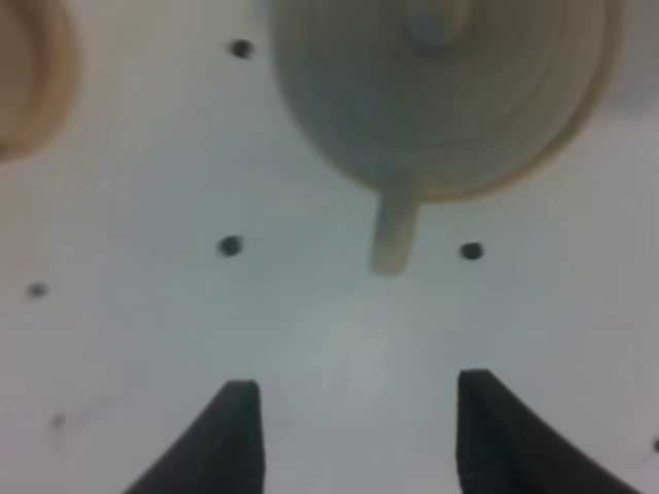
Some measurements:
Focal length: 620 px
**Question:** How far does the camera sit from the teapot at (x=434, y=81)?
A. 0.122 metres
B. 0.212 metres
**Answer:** B.

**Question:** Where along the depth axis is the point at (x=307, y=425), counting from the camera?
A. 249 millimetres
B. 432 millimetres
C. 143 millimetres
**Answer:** A.

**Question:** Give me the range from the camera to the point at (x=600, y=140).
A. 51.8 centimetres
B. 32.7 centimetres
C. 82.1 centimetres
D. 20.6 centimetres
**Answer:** D.

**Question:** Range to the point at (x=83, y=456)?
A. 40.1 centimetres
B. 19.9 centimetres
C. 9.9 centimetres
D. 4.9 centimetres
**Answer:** C.

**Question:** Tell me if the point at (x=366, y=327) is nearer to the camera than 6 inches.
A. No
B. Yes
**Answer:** A.

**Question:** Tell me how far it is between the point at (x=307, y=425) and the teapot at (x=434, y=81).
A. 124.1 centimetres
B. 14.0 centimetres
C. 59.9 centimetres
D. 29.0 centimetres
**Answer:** B.

